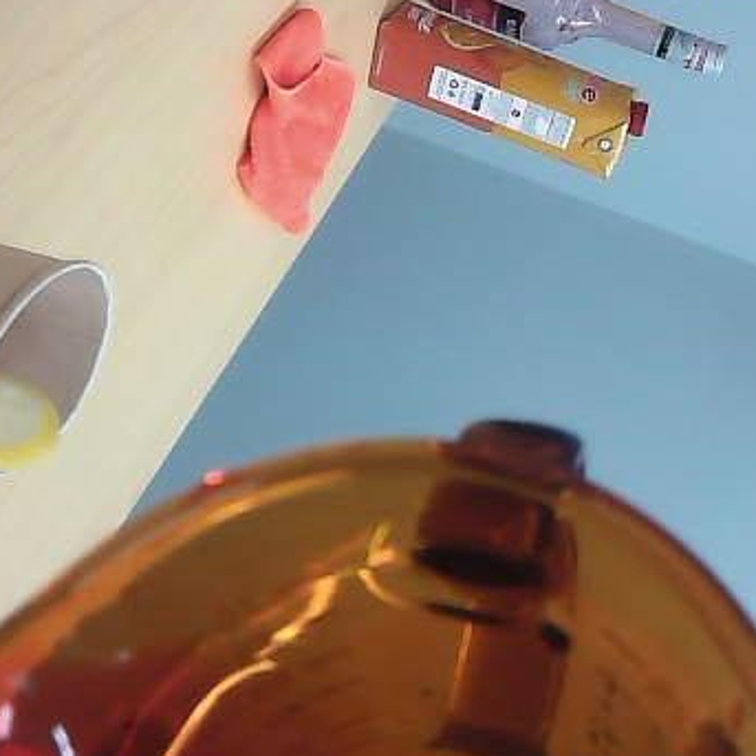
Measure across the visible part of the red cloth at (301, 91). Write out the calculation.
Actual span ~ 16.1 cm
Endpoints: (281, 223), (314, 10)
Apparent span = sqrt((314 - 281)**2 + (223 - 10)**2) = 216 px
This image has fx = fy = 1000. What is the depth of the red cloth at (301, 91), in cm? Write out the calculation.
Distance from the camera = focal length * actual span / apparent span = 1000 * 16.1 / 216 = 74.5 cm
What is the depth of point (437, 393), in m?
2.09
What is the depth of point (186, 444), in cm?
190.8
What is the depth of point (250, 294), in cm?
79.8
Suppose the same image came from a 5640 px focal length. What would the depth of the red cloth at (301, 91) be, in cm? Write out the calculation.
Distance from the camera = focal length * actual span / apparent span = 5640 * 16.1 / 216 = 420.4 cm
